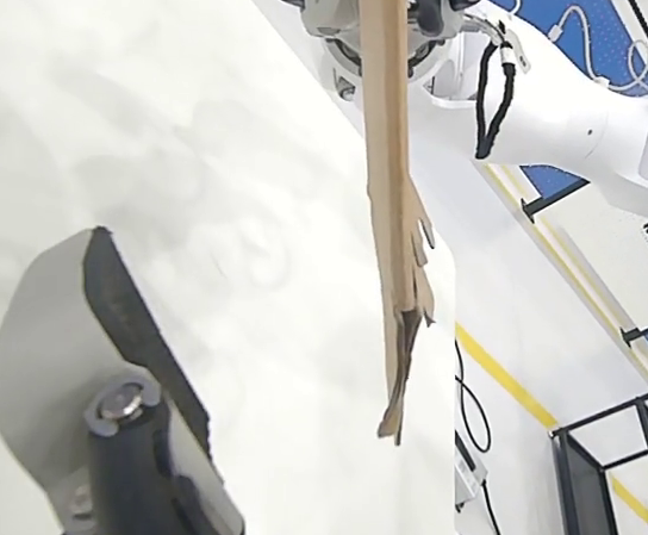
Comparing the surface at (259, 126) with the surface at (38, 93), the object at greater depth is the surface at (259, 126).
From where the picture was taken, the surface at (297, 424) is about 40.7 cm away.
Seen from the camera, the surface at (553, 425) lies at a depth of 224.6 cm.
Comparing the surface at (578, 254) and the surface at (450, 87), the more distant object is the surface at (578, 254).
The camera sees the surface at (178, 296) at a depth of 38.0 cm.
